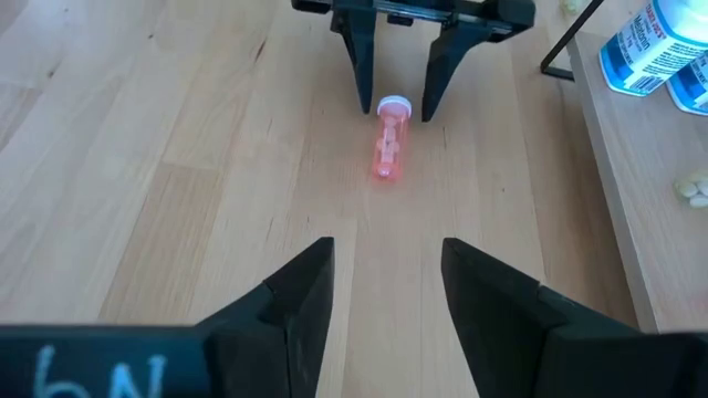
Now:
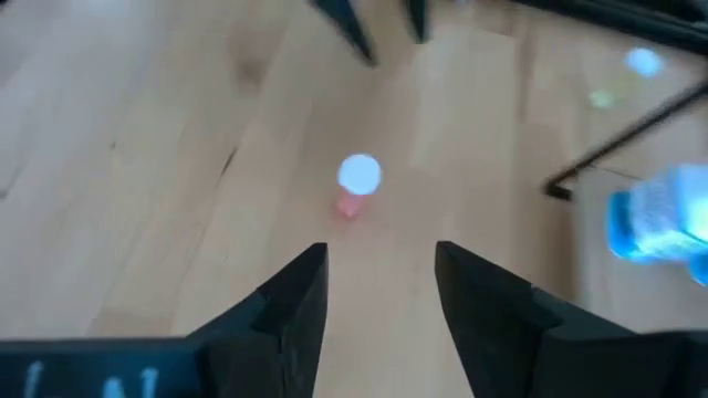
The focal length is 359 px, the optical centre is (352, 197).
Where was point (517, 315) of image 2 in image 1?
on the gripper
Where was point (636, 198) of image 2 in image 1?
[625, 33]
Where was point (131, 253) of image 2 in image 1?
[181, 124]
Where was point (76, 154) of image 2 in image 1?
[114, 49]
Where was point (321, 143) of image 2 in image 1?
[341, 39]
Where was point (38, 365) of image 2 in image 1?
on the gripper
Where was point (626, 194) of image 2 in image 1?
[615, 37]
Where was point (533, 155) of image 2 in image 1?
[525, 47]
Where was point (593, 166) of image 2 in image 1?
[581, 31]
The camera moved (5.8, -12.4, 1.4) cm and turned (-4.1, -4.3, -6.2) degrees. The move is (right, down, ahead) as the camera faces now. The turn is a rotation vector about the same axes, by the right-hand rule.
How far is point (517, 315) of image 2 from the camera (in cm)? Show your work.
Same point in image 1: it moves with the camera, so can't triangulate
Depth by eye ≈ 6.6 cm
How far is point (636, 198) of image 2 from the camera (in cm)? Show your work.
Same point in image 1: (625, 33)
Lens distortion: small
With the camera's turn undone = (625, 33) rotated by (4.1, 4.3, 6.2) degrees = (701, 24)
Parallax in y = 24 - 198 = -174 px
Pixels from centre = 24 - 197 = -173 px
Depth = (focal length × move down - pixels from centre × move ahead) / parallax = (359 × (-12.4) - (-173) × 1.4) / (-174) = (-4451.6 - (-242.2)) / (-174) = -4209.4 / (-174) = 24.2 cm
